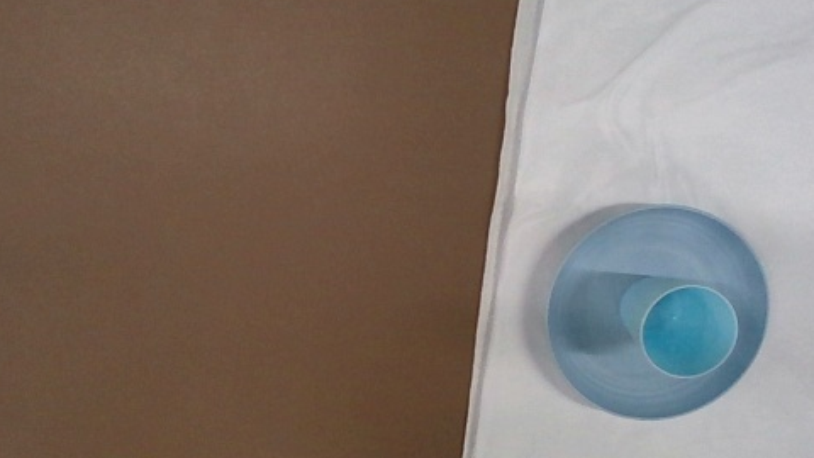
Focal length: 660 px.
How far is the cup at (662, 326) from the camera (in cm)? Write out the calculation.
Real size ~ 10.0 cm
Edge pixels: (620, 320), (736, 337)
Size in pixels = sqrt((736 - 620)**2 + (337 - 320)**2) = 117 px
Distance = focal length * real size / size in pixels = 660 * 10.0 / 117 = 56.4 cm
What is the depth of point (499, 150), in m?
0.584
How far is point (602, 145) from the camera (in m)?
0.579
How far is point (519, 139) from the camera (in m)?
0.581
